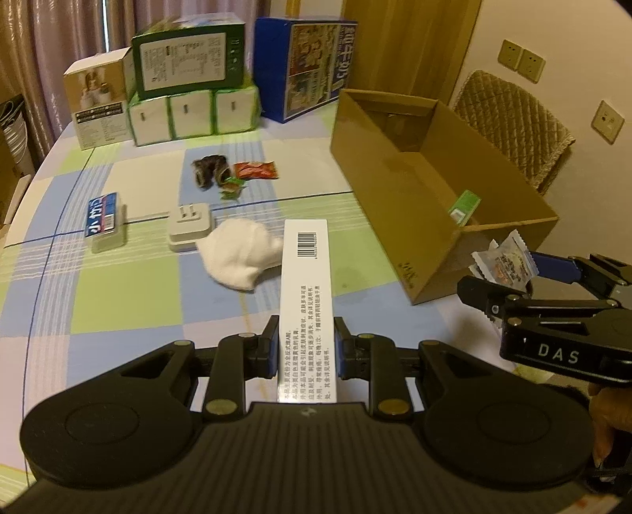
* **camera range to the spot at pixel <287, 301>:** 14.1 cm
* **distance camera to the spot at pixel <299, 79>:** 54.4 cm
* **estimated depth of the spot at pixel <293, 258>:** 15.7 cm
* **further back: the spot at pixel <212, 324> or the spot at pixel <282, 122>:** the spot at pixel <282, 122>
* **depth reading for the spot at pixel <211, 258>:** 32.2 cm
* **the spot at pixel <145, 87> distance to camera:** 41.2 cm
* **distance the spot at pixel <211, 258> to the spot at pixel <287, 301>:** 20.7 cm
